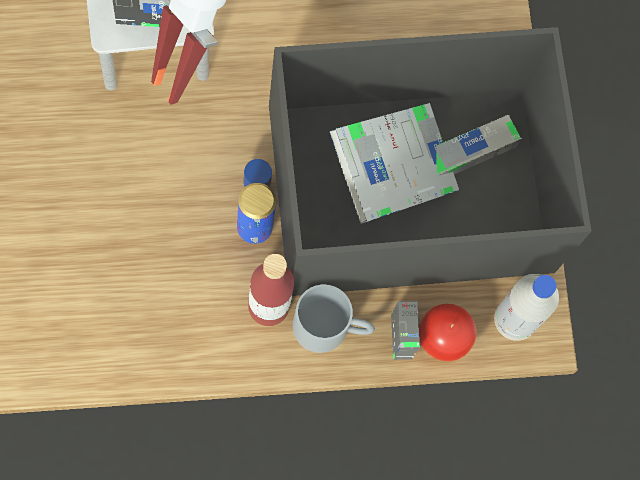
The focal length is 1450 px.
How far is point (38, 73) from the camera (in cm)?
219.9
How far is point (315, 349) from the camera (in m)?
2.09
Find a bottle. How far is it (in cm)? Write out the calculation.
Location: (270, 291)
Edge pixels: (250, 287), (292, 292)
Apparent span = sqrt((292 - 250)**2 + (292 - 287)**2) = 42 px
True span ~ 5.7 cm
Depth = focal length * true span / apparent span = 1450 * 5.7 / 42 = 196.8 cm
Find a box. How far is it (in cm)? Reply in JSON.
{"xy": [405, 330], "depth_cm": 204.0}
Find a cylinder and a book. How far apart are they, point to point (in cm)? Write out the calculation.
Cylinder: pixel (257, 172), depth ~ 213.1 cm
Book: pixel (392, 162), depth ~ 210.2 cm
Offset across the image ~ 19.7 cm
Depth offset = 213.1 - 210.2 = 2.9 cm
Total distance = sqrt(offset across the image**2 + depth offset**2) = sqrt(19.7**2 + 2.9**2) = 19.9 cm
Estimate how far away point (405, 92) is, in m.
2.19
